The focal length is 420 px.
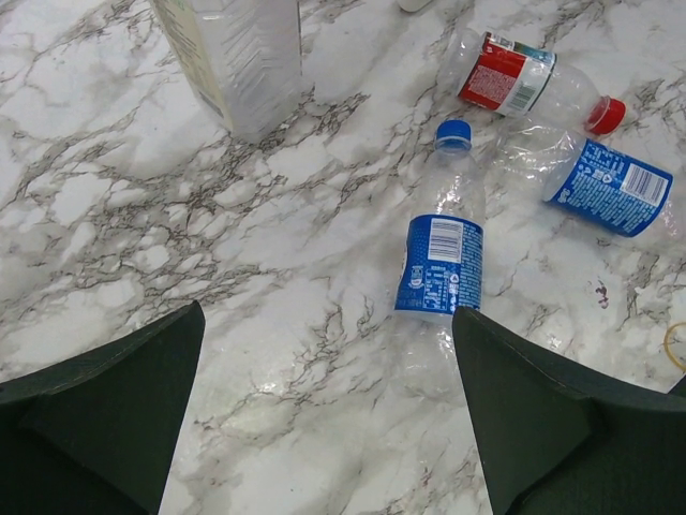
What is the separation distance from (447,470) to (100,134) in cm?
43.6

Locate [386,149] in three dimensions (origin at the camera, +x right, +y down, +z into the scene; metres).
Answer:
(0.038, -0.109, 0.406)

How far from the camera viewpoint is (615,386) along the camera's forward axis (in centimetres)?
7.8

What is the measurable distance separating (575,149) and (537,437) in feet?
1.060

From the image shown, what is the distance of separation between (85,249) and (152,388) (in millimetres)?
323

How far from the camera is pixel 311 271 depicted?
37.0cm

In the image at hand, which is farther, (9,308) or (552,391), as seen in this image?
(9,308)

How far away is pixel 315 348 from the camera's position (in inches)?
13.81

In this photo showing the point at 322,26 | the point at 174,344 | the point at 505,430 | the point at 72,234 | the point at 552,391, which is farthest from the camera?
the point at 322,26

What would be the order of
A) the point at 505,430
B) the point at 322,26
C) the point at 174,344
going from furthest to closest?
the point at 322,26, the point at 174,344, the point at 505,430

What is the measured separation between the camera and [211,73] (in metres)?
0.276

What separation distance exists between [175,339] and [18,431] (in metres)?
0.059

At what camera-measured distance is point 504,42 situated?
14.23 inches

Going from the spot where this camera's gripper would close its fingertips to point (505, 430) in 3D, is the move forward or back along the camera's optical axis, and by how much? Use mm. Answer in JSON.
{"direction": "back", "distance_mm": 47}

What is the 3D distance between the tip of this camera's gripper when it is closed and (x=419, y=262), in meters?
0.185

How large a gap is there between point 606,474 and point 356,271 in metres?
0.309

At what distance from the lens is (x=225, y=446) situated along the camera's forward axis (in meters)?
0.328

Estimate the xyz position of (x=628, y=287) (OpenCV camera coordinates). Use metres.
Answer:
(0.252, 0.022, 0.371)

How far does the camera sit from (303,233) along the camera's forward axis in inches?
14.95

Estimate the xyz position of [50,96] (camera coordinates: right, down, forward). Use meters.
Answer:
(-0.297, -0.167, 0.417)

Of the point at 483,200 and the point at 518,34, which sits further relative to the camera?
the point at 518,34

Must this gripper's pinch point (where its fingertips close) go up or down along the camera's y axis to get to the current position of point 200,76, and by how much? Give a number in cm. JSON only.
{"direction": "up", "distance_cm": 14.8}

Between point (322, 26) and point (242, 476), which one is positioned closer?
point (242, 476)

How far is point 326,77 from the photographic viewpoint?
428 millimetres

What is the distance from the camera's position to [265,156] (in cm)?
40.1

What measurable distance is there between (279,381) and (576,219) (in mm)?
305

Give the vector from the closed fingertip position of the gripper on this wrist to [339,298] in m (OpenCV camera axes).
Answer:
(0.000, 0.012, 0.214)
